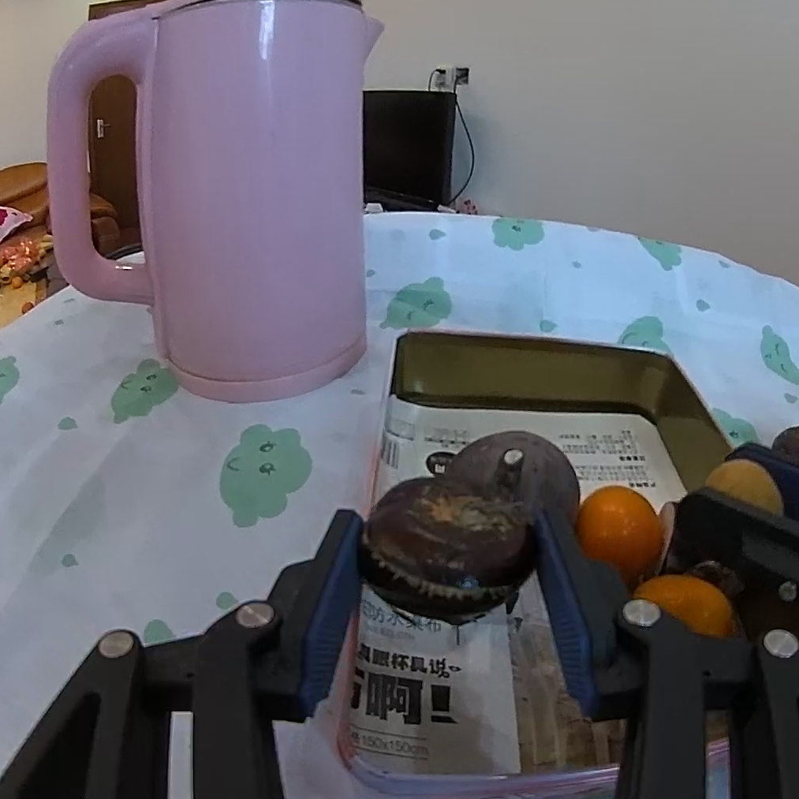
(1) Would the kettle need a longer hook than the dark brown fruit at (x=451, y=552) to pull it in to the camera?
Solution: yes
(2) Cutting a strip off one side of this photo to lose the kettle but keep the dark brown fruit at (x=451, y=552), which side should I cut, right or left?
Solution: left
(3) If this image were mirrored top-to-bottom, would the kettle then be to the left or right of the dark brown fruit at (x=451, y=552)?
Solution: left
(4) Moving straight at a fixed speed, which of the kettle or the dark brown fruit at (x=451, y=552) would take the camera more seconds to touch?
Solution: the kettle
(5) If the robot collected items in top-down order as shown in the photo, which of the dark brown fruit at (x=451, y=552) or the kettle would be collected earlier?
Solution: the kettle
